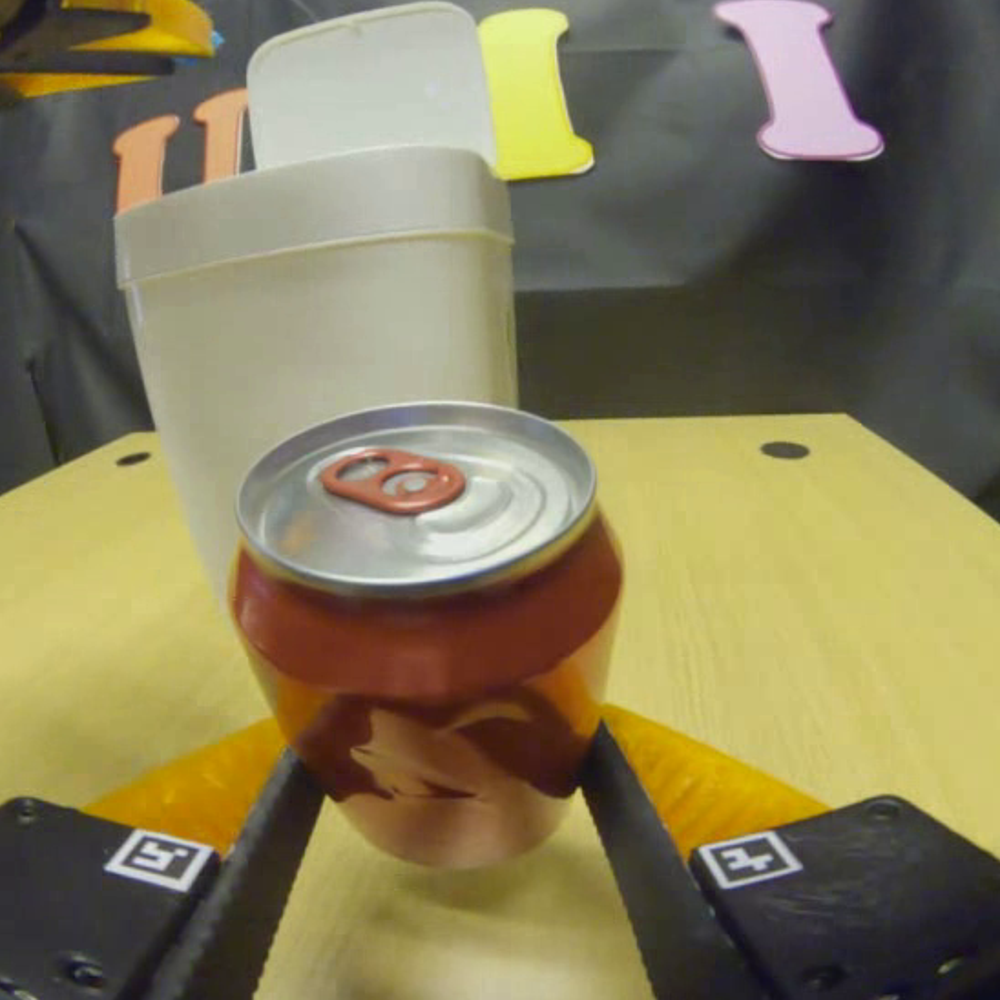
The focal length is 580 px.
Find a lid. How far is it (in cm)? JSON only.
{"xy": [416, 499], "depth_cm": 8.6}
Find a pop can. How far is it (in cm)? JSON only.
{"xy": [424, 595], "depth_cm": 7.3}
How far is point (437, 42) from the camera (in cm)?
32.2
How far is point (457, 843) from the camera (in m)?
0.105
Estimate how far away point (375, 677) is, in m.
0.075
